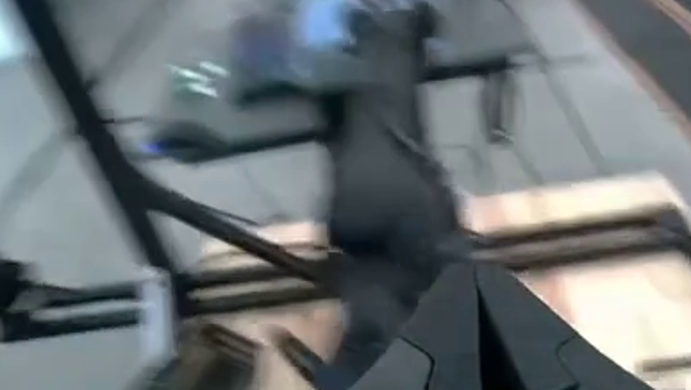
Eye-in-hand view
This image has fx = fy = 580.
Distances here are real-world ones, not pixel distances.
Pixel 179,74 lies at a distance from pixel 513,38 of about 0.8 meters.
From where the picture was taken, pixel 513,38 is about 1.1 meters away.
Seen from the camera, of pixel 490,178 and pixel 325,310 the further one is pixel 490,178.
